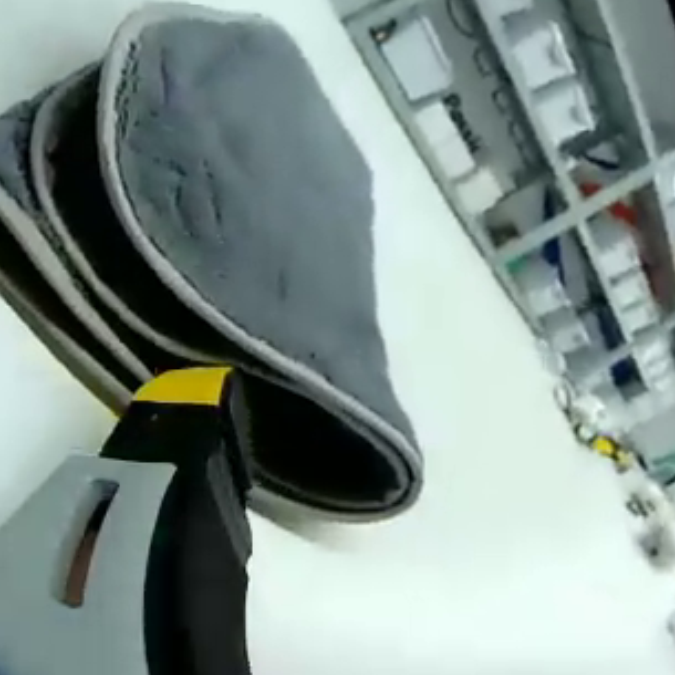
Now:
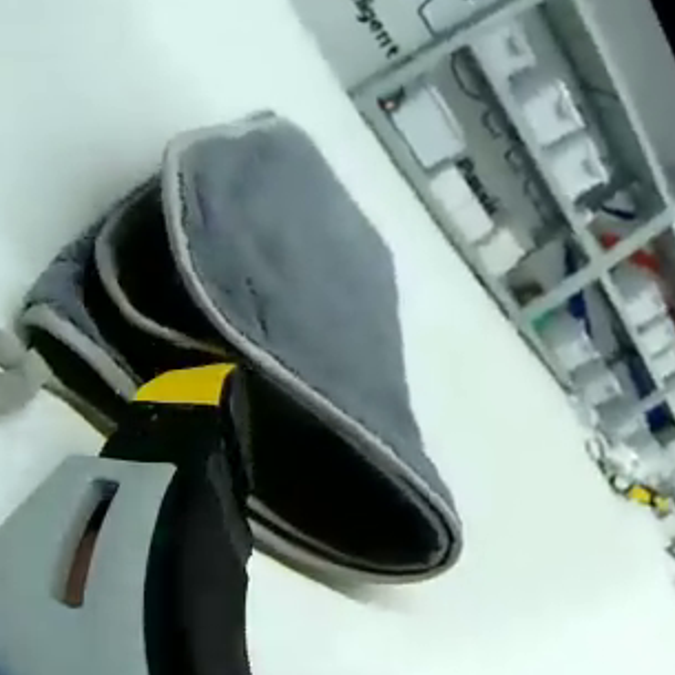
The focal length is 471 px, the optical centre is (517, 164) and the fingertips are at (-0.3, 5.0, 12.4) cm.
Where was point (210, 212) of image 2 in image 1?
[174, 88]
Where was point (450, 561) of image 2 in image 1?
[409, 499]
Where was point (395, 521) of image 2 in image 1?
[350, 459]
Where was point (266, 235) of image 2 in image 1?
[233, 126]
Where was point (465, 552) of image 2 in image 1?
[426, 489]
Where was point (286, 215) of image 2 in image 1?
[260, 108]
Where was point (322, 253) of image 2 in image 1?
[294, 152]
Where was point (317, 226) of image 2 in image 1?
[293, 125]
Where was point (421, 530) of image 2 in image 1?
[379, 468]
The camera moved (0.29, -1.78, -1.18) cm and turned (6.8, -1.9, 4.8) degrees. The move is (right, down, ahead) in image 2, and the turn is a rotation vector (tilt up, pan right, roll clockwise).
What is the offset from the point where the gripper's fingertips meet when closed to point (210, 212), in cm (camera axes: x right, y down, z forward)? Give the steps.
Same point in image 1: (174, 88)
Lens distortion: too large to triangulate
Depth by eye ≈ 15.0 cm
Right of the camera ≈ -11.6 cm
Down from the camera ≈ 1.8 cm
Offset = (right, down, depth) − fingertips = (-11.6, 1.8, 15.0) − (-0.3, 5.0, 12.4) = (-11.3, -3.2, 2.6) cm
Would the fingertips close on that exact spot? no
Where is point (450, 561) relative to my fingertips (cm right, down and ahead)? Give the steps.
Same point in image 1: (409, 499)
Lens distortion: too large to triangulate
Depth by eye ≈ 13.4 cm
Right of the camera ≈ -2.6 cm
Down from the camera ≈ 15.5 cm
Offset = (right, down, depth) − fingertips = (-2.6, 15.5, 13.4) − (-0.3, 5.0, 12.4) = (-2.3, 10.5, 1.0) cm
Would the fingertips close on that exact spot? no
